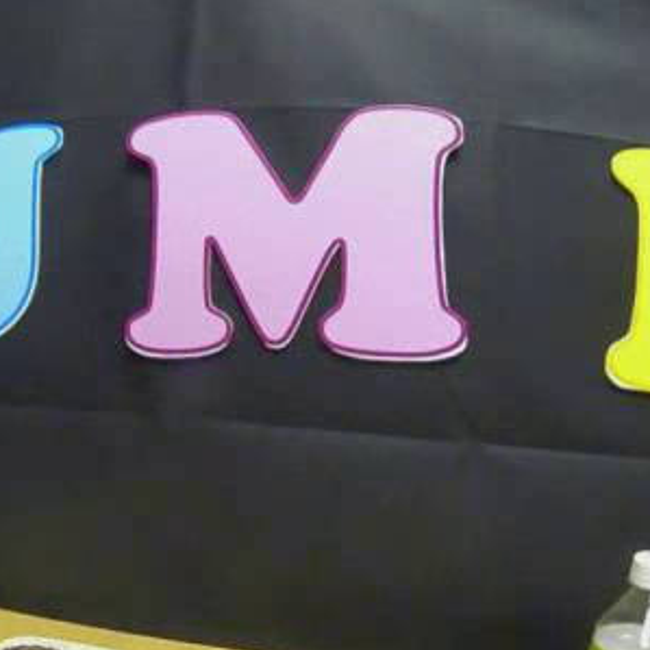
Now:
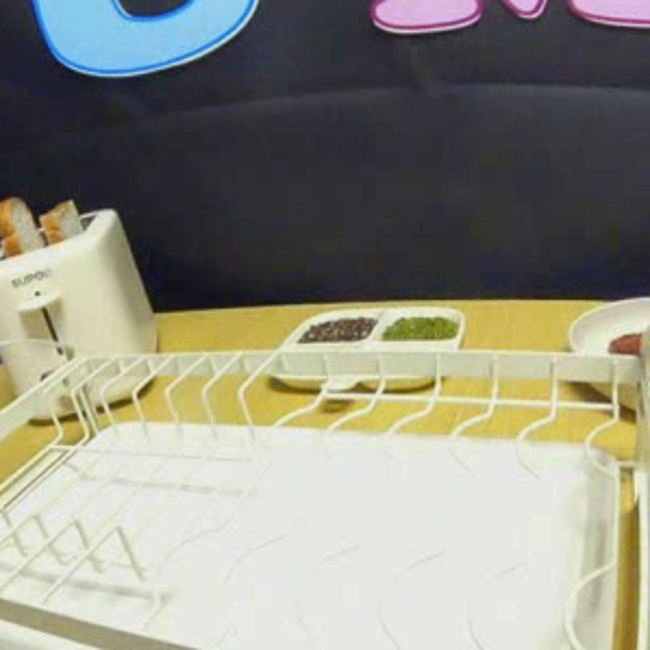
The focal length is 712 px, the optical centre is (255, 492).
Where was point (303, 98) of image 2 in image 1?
[51, 410]
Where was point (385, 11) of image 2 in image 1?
[138, 330]
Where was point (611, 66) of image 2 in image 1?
[350, 402]
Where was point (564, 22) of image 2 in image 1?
[310, 353]
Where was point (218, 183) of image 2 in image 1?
out of view
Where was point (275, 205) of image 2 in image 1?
[11, 507]
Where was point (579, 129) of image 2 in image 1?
[300, 473]
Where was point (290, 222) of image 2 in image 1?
[21, 525]
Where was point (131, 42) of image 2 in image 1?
out of view
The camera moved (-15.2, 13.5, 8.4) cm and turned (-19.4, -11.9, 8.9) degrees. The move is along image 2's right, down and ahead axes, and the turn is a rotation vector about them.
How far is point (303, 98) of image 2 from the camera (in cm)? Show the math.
In image 1: (51, 410)
Lens distortion: too large to triangulate
Depth ≈ 62.6 cm
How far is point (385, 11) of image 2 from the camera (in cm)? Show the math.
In image 1: (138, 330)
Lens distortion: too large to triangulate
Depth ≈ 53.7 cm
